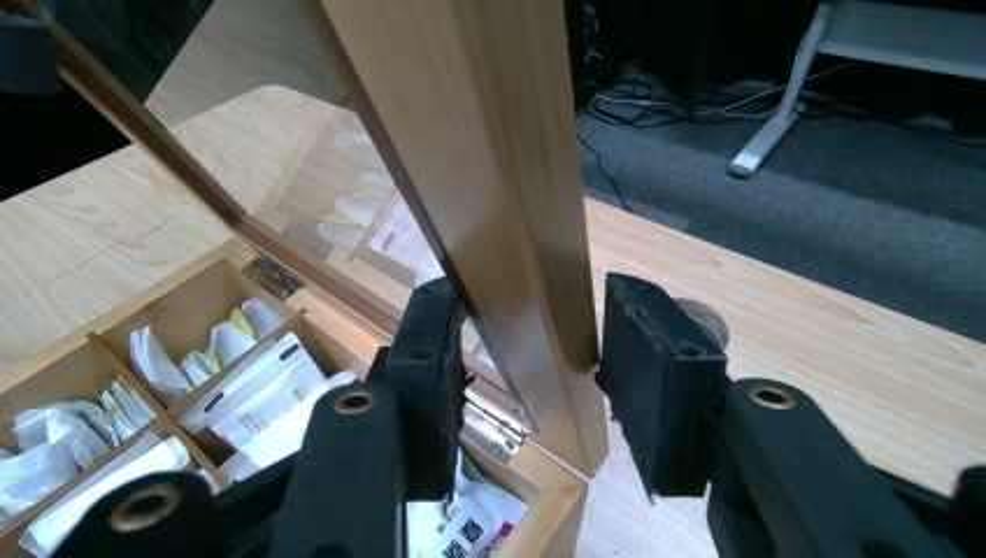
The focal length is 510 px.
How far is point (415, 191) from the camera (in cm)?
9.0
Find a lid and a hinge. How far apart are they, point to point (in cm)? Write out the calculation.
Lid: at (415, 191), depth ≈ 9.0 cm
Hinge: at (494, 433), depth ≈ 19.1 cm
Gap in the image plane ≈ 7.5 cm
Depth gap = 19.1 − 9.0 = 10.1 cm
Total distance = √(gap in the image plane² + depth gap²) = √(7.5² + 10.1²) = 12.6 cm
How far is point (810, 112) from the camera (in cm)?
174.9
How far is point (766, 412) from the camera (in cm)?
6.3
